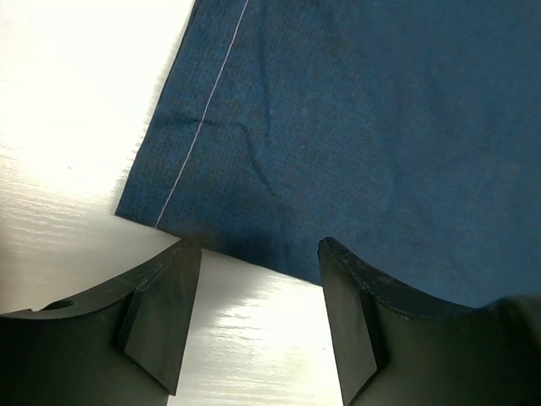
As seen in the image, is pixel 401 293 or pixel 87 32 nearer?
pixel 401 293

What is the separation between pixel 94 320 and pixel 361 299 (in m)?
0.062

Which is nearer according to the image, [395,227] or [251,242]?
[251,242]

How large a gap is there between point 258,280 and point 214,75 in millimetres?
100

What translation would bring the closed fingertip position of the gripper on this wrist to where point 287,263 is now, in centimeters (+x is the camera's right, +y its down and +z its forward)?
(1.4, 1.2, 2.1)

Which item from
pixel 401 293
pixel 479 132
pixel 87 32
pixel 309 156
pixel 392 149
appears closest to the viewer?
pixel 401 293

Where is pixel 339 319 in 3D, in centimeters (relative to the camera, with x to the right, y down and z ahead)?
(2.4, 4.0, 11.7)

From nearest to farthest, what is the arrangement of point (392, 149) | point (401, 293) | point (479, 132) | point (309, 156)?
point (401, 293) → point (309, 156) → point (392, 149) → point (479, 132)

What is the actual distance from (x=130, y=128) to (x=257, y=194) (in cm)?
6.4

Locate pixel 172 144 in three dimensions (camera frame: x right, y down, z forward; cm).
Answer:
(-4.5, -2.8, 14.6)

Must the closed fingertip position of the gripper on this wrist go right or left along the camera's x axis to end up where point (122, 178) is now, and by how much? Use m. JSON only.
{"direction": "left", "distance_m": 0.058}

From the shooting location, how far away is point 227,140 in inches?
6.14

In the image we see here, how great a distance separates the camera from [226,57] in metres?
0.155

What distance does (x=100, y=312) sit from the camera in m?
0.069

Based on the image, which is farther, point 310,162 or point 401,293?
point 310,162

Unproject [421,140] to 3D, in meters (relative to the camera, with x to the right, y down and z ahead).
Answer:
(0.091, -0.041, 0.202)

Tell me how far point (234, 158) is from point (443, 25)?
164 millimetres

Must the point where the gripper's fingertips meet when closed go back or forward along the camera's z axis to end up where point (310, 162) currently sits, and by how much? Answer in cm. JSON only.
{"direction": "forward", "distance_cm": 2.4}

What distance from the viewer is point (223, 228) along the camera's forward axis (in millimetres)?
157

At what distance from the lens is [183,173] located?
0.148 meters

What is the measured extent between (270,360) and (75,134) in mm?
140

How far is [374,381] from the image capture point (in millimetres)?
77

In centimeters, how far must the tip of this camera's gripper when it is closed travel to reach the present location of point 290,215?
2.8

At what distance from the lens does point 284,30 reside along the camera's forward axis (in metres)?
0.166

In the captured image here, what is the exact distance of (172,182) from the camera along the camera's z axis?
0.482ft

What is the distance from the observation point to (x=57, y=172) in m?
0.131

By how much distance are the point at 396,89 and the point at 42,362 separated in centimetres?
20.2
